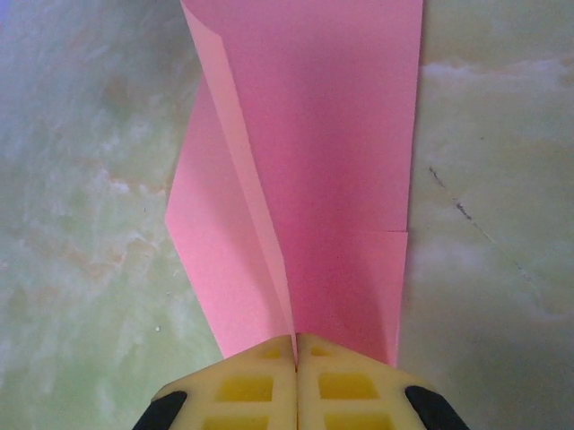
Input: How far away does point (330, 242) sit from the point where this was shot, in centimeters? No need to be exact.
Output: ~10 centimeters
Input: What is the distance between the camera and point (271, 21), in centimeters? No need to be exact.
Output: ~14 centimeters
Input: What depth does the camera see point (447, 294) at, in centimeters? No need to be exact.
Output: ~8 centimeters
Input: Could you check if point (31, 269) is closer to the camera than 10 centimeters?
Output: no
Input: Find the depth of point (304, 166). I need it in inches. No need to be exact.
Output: ~4 inches
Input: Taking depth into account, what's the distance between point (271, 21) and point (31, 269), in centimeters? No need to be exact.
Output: ~19 centimeters
